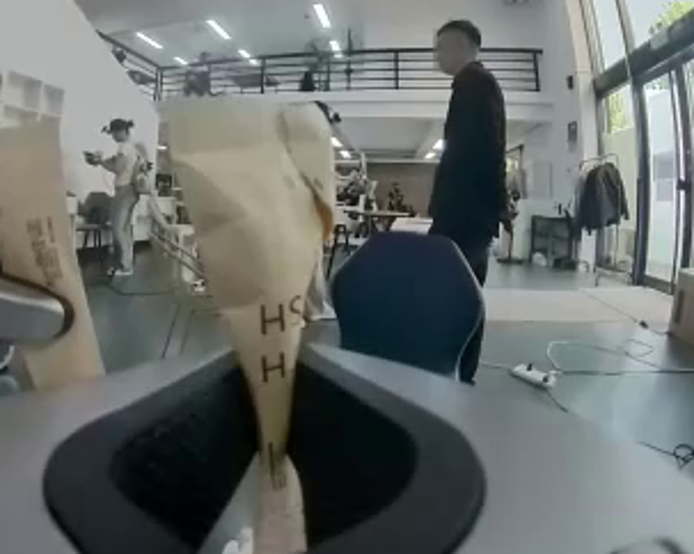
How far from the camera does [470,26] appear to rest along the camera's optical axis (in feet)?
4.28

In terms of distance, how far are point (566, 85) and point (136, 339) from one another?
6103 mm

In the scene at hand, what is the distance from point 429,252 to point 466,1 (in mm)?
6236

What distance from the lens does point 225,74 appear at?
571.6 centimetres

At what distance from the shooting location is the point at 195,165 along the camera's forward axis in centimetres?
7.6

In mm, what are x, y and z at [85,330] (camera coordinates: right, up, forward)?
(-135, -37, 156)

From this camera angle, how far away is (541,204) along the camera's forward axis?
5.26 meters

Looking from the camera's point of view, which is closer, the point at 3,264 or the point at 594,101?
the point at 3,264

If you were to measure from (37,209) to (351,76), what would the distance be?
6361 millimetres

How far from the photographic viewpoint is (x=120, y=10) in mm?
4953

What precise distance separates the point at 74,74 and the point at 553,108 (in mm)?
6770

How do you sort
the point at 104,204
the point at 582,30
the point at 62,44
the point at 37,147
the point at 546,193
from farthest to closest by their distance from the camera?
the point at 546,193 → the point at 582,30 → the point at 104,204 → the point at 62,44 → the point at 37,147

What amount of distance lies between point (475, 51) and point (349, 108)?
4538 millimetres

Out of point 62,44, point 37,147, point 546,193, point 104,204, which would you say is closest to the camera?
point 37,147

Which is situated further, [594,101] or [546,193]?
[546,193]

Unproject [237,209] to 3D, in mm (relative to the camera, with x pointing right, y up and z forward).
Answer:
(-27, 16, 81)

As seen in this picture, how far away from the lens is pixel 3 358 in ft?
3.86

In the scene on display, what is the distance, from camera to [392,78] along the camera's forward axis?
17.401 ft

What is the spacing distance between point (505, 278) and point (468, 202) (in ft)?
11.27

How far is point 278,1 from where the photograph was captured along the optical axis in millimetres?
4957

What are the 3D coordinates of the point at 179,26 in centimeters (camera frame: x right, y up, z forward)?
(-348.8, 524.7, 540.1)

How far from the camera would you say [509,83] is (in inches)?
202.18
